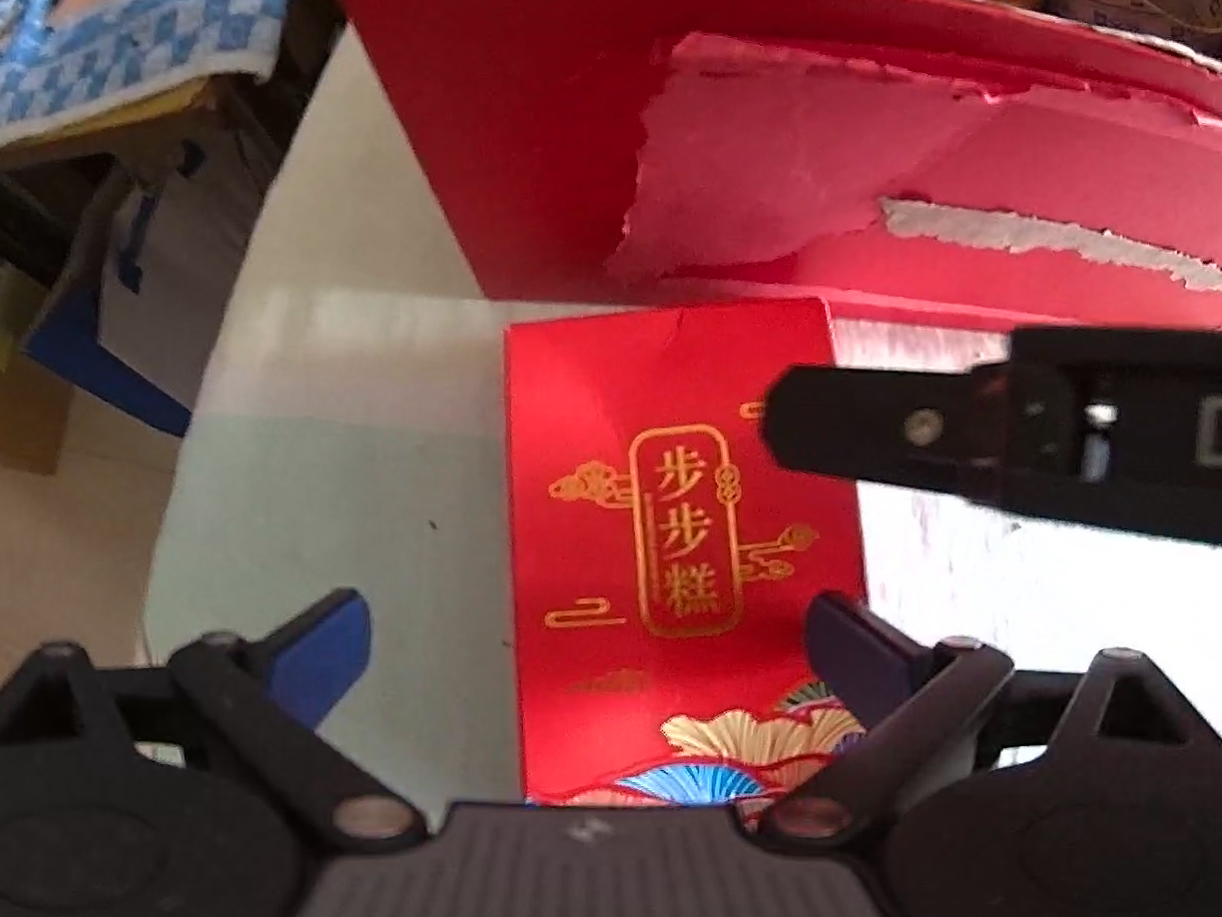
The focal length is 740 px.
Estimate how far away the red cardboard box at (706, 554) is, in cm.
16.7
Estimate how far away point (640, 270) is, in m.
0.201
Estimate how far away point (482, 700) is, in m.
0.188
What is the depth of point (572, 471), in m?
0.169
